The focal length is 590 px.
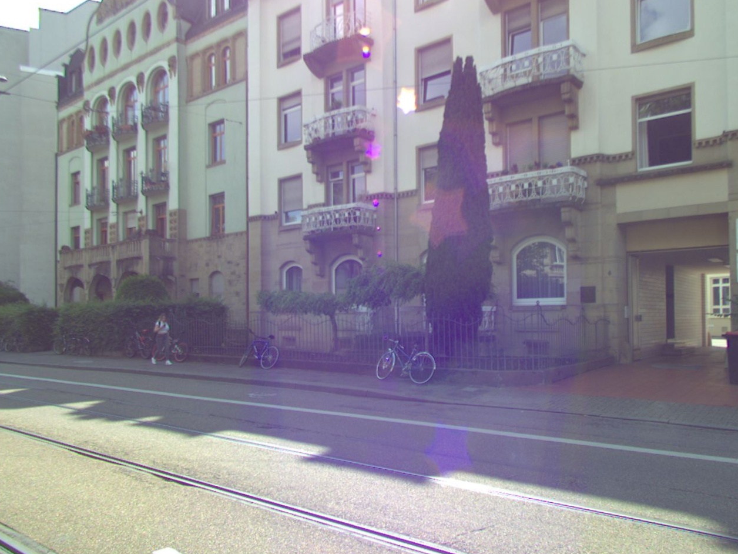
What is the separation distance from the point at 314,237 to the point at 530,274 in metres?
8.22

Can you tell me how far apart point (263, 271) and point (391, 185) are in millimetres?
7558

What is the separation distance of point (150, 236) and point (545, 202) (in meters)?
19.2

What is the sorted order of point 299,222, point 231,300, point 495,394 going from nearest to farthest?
point 495,394 → point 299,222 → point 231,300

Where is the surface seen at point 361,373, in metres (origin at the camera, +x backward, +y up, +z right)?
(-14.39, -2.33, -0.20)

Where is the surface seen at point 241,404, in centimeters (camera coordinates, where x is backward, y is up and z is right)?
(-1055, -224, -230)

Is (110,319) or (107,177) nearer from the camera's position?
(110,319)

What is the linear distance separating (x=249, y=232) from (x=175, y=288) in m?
5.85

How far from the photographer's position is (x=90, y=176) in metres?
35.8

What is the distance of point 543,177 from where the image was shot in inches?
654

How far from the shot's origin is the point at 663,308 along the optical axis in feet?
66.5

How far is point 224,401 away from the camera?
10.9 meters

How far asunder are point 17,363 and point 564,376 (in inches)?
781

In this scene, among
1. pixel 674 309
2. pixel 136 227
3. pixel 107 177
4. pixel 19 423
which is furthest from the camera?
pixel 107 177

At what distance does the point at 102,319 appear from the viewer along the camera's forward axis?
73.8ft

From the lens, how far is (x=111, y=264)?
30.5 m

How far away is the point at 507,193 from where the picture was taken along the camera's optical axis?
18.2m

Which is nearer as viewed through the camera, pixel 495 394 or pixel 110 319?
pixel 495 394

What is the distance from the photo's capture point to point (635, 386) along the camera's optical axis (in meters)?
11.7

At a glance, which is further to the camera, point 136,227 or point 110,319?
point 136,227

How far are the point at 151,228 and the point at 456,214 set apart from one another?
22505mm

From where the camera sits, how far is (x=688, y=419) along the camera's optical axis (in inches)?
344

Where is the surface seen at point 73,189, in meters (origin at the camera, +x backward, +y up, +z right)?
(-38.76, 5.52, -19.27)
